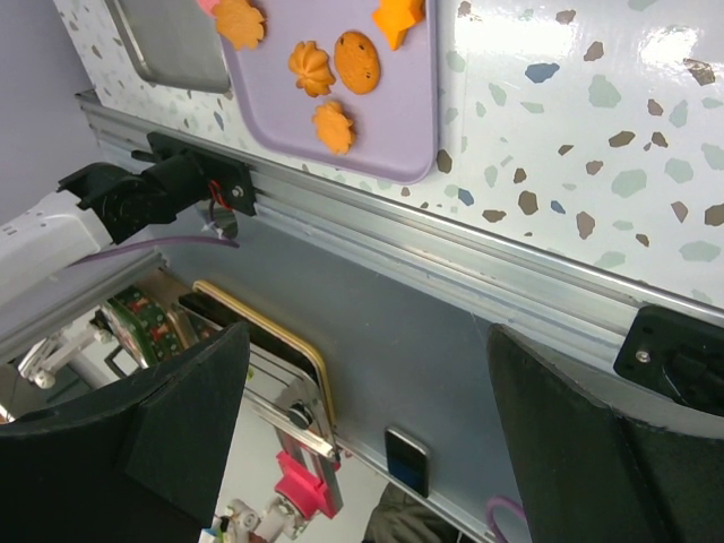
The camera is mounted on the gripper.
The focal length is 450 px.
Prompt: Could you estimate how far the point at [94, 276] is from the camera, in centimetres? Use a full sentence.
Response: The camera is separated from the point at [94, 276] by 79.1 cm.

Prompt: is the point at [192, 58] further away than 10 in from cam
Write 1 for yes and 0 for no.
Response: 1

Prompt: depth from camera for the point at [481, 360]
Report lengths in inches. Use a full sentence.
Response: Relative to the camera, the point at [481, 360] sits at a depth of 17.4 in.

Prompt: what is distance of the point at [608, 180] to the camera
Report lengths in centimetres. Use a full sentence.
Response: In camera coordinates, the point at [608, 180] has a depth of 27.4 cm.

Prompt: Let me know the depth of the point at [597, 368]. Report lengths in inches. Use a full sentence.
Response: Relative to the camera, the point at [597, 368] sits at a depth of 14.0 in.

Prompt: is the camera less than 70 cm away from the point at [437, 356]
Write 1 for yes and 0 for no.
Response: 1

